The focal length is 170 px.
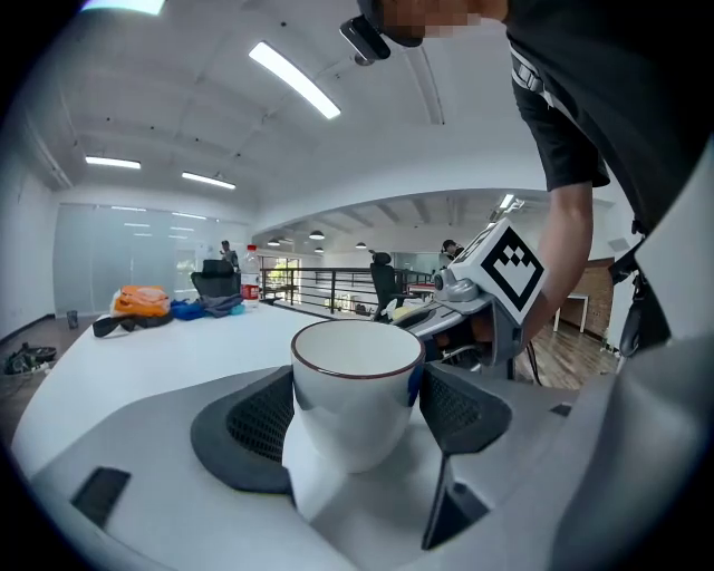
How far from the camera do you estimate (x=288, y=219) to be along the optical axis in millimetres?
3776

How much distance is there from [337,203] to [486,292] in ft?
10.96

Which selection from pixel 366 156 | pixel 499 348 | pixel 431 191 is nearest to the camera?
pixel 499 348

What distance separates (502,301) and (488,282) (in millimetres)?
20

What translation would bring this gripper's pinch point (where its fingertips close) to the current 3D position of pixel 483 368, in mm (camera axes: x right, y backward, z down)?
(104, -12, 23)

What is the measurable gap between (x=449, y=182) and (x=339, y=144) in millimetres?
2395

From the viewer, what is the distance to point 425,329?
0.13 m

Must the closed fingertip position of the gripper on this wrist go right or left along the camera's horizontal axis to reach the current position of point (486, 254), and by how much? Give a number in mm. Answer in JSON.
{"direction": "right", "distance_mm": 99}

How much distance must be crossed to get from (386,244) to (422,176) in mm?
3470

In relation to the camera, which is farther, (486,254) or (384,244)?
(384,244)

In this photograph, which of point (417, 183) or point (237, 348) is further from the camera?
point (417, 183)

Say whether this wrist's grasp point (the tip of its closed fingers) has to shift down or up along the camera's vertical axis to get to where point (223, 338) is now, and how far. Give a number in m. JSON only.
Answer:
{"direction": "down", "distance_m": 0.063}

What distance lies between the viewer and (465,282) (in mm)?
141

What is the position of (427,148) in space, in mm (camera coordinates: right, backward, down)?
(1094, -2145, -2159)

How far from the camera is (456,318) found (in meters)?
0.13

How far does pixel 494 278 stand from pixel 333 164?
387.9 cm

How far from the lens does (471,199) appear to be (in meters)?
3.89

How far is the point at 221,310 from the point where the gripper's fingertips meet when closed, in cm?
51.6

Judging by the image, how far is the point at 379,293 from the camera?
1.68 m

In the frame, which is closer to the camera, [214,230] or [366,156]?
[366,156]

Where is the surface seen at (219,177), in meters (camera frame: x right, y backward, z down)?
(-3.032, -2.650, -2.306)

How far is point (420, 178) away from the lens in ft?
7.42

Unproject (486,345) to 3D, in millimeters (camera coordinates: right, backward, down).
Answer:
(115, -125, 55)

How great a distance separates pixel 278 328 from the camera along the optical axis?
1.290ft

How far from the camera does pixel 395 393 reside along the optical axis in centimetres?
6.3

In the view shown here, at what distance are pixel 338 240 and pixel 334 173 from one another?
2.91 metres

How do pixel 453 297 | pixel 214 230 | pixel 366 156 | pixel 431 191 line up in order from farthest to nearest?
pixel 214 230
pixel 366 156
pixel 431 191
pixel 453 297
